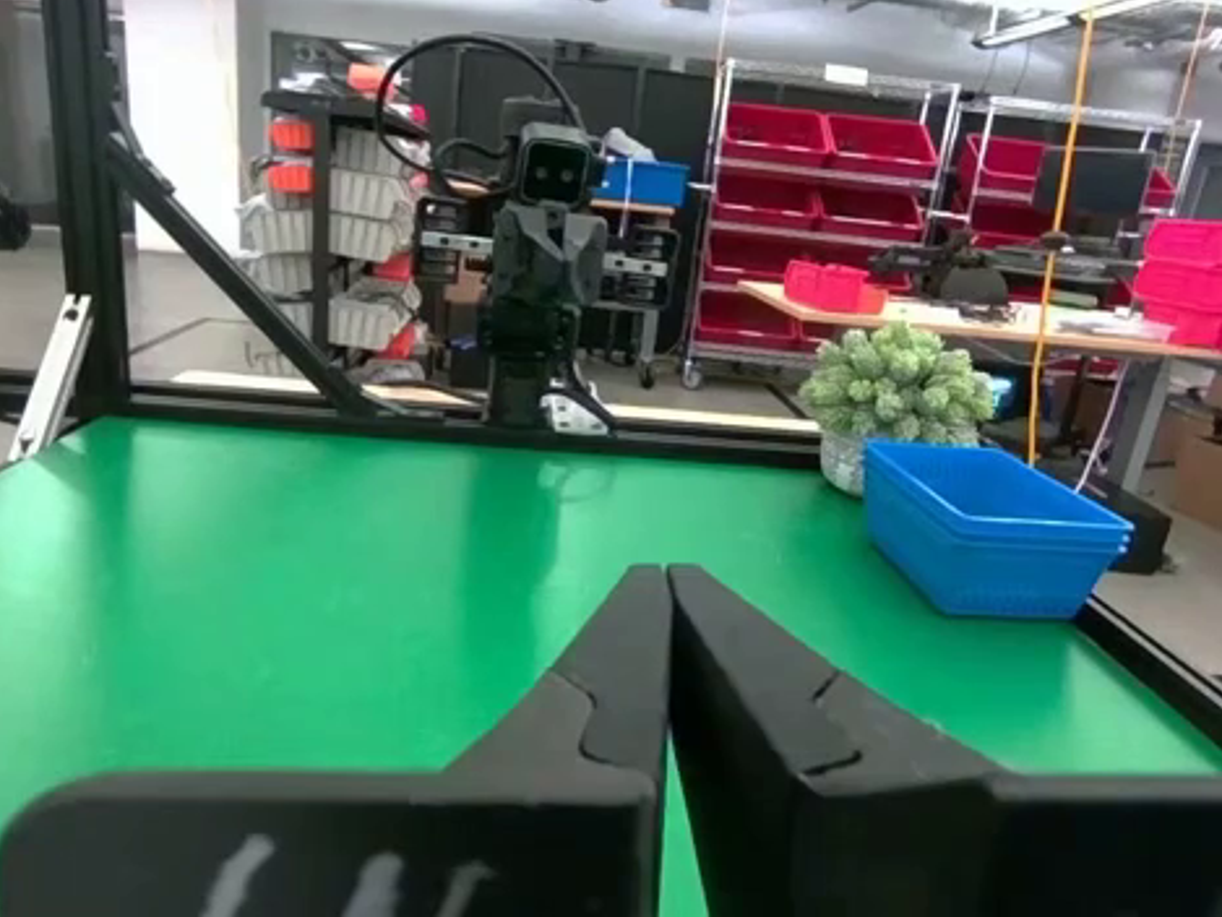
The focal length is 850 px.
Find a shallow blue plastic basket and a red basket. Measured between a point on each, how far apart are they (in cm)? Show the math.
Shallow blue plastic basket: pixel (1001, 543), depth ≈ 50.3 cm
Red basket: pixel (775, 134), depth ≈ 446.6 cm
Offset in the image plane ≈ 191.7 cm
Depth offset = 446.6 - 50.3 = 396.3 cm
Distance = sqrt(offset in the image plane^2 + depth offset^2) = sqrt(191.7^2 + 396.3^2) = 440.2 cm
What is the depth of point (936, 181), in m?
4.45
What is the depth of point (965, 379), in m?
0.68
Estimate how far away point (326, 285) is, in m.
2.76
